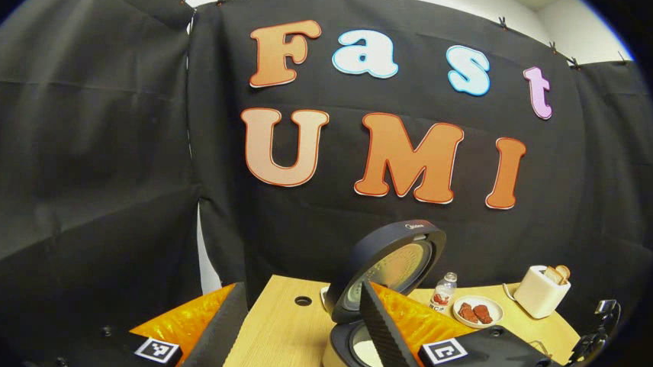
[request] i need the depth for the point at <403, 255>
[reply] 38.1 cm
[request] Please compare the point at <435, 62> and the point at <403, 338> and say which is nearer to the camera.
[reply] The point at <403, 338>
[request] Depth of the point at <294, 241> from the viewer?
[reply] 89.3 cm
[request] How far off is the point at <403, 255> from the point at <403, 338>?
[reply] 31.8 cm
[request] Could you check if the point at <496, 204> is closer to the camera than 200 cm? Answer yes or no.
[reply] Yes
[request] what is distance of the point at <303, 194> to the camera
[reply] 84.8 cm
[request] How far away from the viewer does the point at <185, 255> sit?
[reply] 80.3 cm
